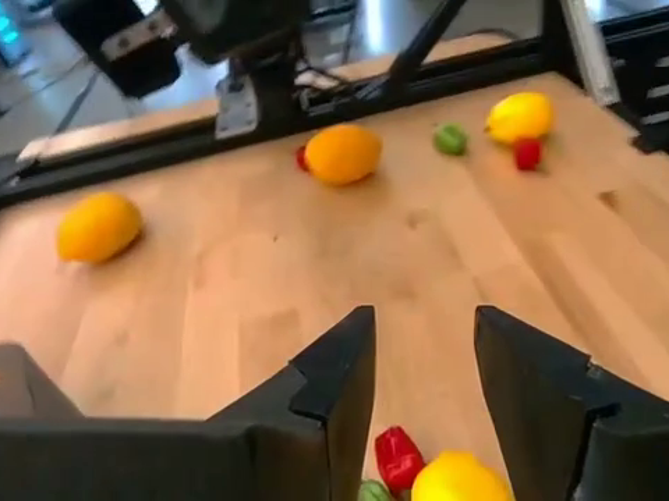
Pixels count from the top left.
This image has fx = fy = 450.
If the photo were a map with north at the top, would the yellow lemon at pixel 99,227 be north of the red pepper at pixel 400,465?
yes
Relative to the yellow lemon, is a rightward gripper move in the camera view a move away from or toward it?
away from
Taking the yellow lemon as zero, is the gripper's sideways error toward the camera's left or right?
right
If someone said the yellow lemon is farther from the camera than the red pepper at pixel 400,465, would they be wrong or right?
right
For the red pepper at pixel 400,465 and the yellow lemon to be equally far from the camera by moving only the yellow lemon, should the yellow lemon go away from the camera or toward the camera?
toward the camera
